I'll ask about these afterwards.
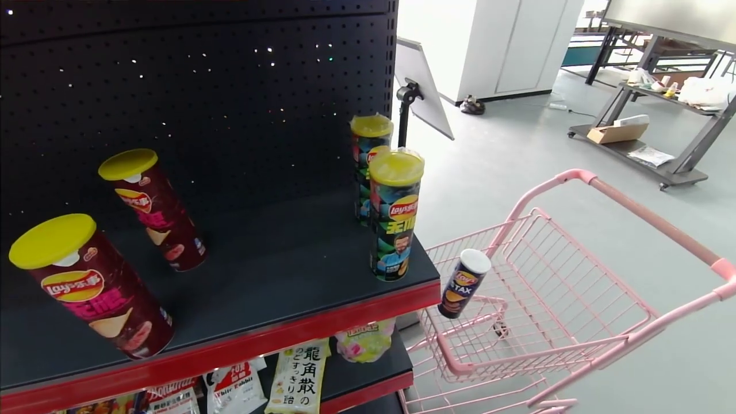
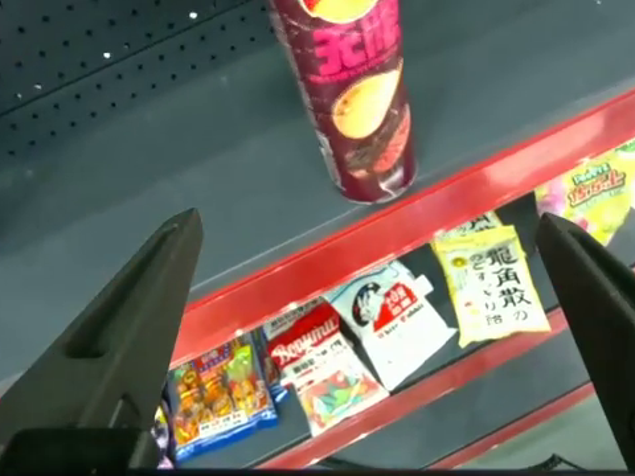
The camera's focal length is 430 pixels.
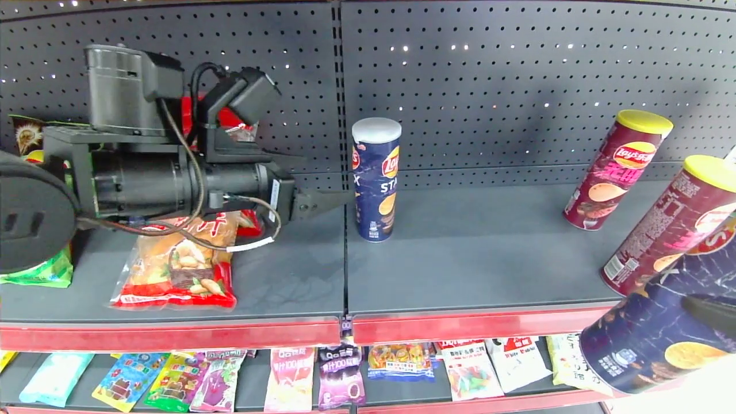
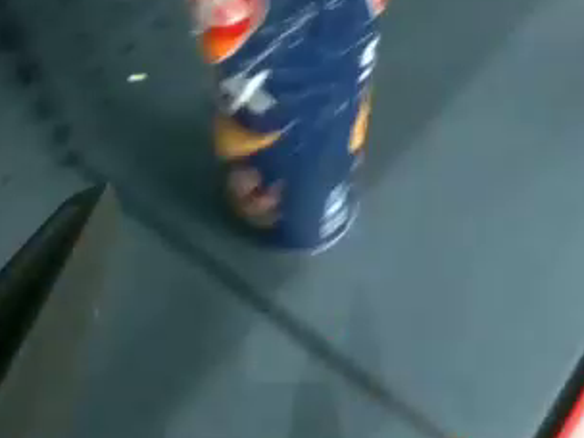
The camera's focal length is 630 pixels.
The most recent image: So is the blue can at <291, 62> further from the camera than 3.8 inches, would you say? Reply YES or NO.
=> YES.
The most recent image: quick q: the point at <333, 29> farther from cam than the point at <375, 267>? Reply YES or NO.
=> NO.
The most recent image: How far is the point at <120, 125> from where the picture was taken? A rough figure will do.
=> Roughly 15 inches.
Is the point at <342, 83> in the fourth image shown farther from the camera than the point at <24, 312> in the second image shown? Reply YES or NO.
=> NO.
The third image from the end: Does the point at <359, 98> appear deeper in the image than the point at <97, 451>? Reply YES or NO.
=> YES.
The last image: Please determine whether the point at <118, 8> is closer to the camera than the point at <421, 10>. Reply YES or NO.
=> YES.
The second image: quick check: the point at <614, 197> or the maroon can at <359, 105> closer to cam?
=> The maroon can at <359, 105>.
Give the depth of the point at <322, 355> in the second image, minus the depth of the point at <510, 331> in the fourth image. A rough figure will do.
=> 14 inches.
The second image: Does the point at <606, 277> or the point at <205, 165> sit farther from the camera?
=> The point at <205, 165>.
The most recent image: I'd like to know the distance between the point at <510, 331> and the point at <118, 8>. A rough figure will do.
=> Roughly 10 inches.
